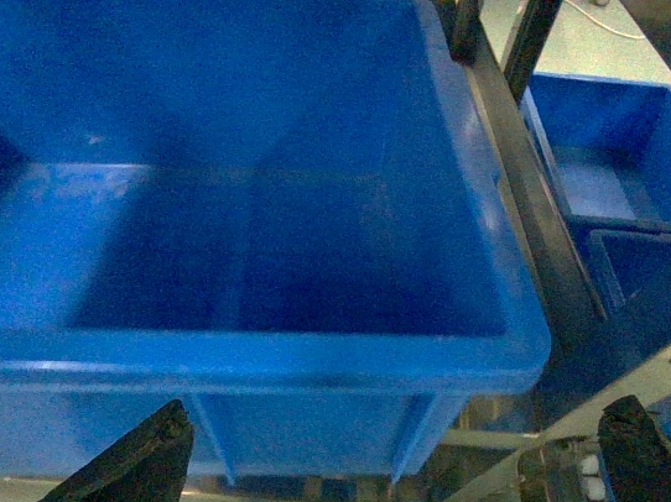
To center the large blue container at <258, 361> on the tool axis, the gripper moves 4.2 cm to the left and 3.1 cm down.
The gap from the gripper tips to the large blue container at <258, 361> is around 8.0 cm.
